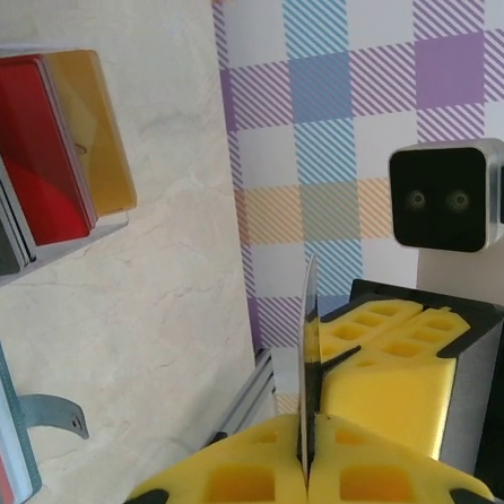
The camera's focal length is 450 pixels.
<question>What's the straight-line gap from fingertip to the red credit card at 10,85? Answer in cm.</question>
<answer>21.3 centimetres.</answer>
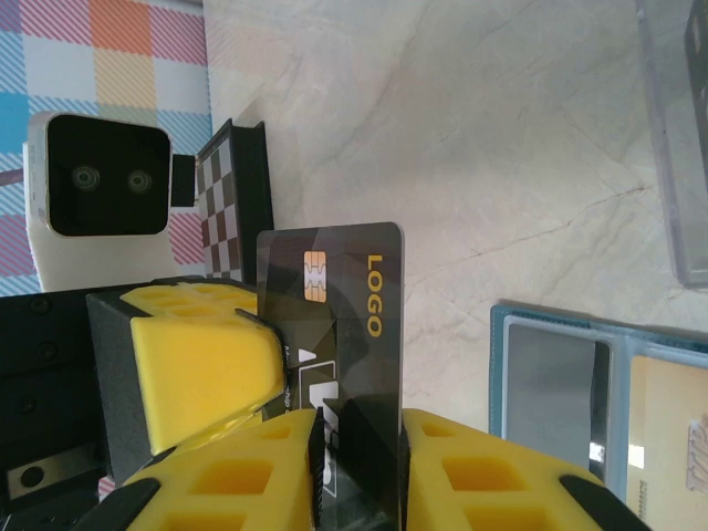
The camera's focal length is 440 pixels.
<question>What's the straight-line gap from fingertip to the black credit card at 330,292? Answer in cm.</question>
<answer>3.0 centimetres.</answer>
